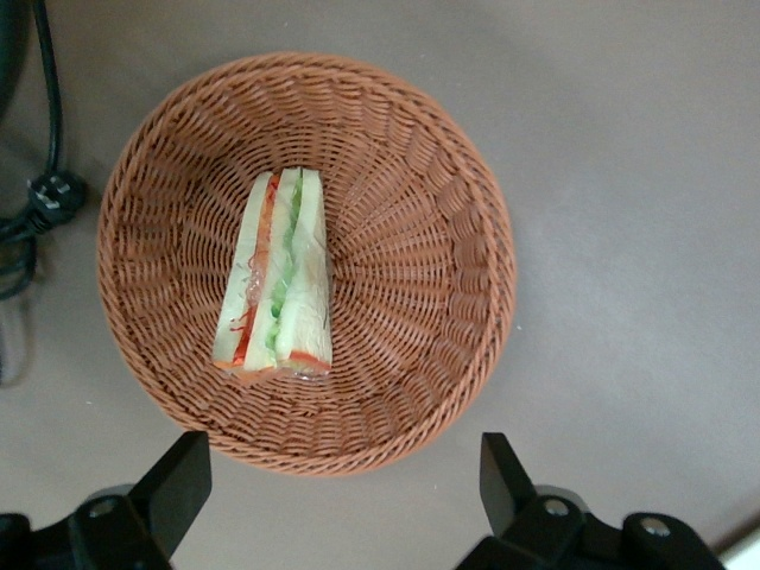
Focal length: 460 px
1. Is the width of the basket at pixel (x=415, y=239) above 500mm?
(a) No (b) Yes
a
